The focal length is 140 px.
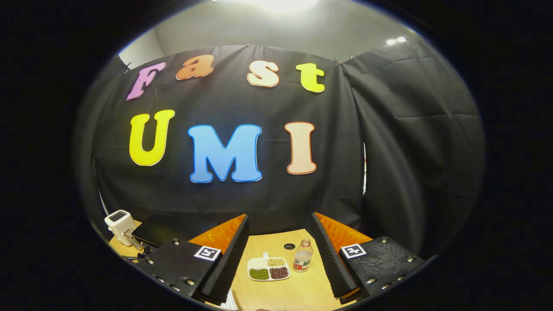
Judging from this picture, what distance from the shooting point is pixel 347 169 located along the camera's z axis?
0.669 m

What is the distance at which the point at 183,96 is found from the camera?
494 millimetres

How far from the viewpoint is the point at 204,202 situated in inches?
21.31

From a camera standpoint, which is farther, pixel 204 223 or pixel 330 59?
pixel 330 59

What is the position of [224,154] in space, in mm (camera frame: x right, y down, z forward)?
(-228, -16, 563)

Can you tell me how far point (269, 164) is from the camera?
619 millimetres

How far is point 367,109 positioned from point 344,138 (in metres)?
0.246

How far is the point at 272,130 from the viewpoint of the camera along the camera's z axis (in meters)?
0.620

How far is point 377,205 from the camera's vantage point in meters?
0.551

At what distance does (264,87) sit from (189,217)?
2.669 ft

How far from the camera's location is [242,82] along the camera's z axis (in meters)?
0.576

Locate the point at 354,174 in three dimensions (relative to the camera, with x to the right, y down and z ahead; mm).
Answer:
(415, 100, 659)

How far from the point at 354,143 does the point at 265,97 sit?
0.538 meters

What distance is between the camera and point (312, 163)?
0.675 meters

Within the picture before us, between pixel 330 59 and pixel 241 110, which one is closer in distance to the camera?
pixel 241 110

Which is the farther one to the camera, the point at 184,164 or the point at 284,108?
the point at 284,108

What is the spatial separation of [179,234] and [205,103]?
76.5 cm

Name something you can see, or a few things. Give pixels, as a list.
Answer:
- sectioned dish (268, 268)
